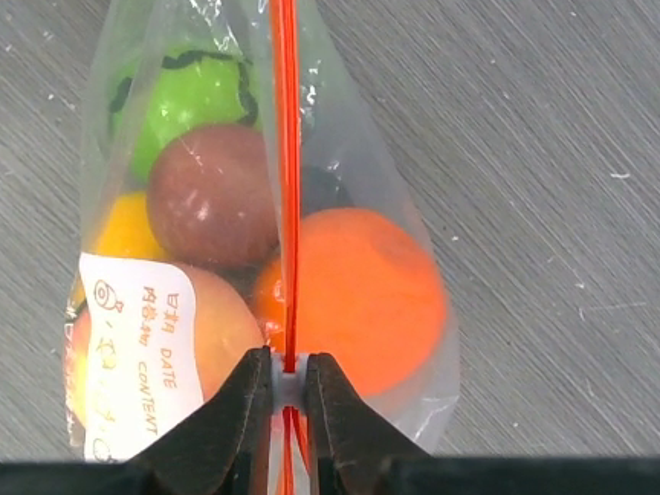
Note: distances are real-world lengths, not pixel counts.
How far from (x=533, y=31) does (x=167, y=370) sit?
12.25 inches

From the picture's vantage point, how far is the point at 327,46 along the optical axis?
1.172ft

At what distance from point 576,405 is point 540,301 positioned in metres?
0.07

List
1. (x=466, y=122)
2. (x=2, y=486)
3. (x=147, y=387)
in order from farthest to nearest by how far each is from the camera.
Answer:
(x=466, y=122), (x=147, y=387), (x=2, y=486)

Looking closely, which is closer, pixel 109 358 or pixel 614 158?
pixel 109 358

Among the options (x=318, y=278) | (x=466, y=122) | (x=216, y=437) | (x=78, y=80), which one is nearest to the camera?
(x=216, y=437)

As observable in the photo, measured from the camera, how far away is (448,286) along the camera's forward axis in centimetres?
37.2

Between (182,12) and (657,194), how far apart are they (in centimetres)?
30.9

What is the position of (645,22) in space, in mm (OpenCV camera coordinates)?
(193, -137, 386)

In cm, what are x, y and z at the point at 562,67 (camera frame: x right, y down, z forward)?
(14.1, -10.8, 37.9)

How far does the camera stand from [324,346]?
219 mm

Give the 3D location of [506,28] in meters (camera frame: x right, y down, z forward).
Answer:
(0.105, -0.130, 0.373)

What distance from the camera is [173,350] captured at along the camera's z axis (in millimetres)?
176

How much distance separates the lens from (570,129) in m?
0.38

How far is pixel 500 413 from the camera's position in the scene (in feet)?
1.24

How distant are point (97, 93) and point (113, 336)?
0.21 metres

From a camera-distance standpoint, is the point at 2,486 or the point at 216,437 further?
the point at 216,437

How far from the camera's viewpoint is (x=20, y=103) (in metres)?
0.34

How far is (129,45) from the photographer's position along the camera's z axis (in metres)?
0.34

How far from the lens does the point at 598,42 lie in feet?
1.25

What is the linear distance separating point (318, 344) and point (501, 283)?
7.60 inches

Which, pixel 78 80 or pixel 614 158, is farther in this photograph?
pixel 614 158

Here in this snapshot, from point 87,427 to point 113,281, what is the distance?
53 mm
